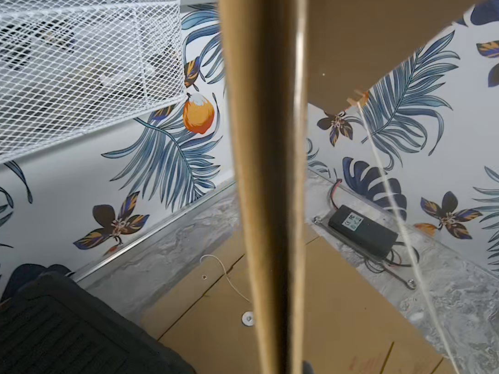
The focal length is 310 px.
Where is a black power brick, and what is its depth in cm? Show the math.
Position in the image: (371, 236)
Opposite edges: (331, 216), (391, 248)
Size in the image = √((391 − 331)² + (248 − 216)²) = 68 px
True size ≈ 14.2 cm
Depth = focal length × true size ÷ size in the image = 310 × 14.2 ÷ 68 = 64.7 cm
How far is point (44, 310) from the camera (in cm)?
39.5
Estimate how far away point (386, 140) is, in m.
0.75
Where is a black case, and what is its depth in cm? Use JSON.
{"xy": [56, 368], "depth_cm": 35.3}
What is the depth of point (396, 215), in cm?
80.8
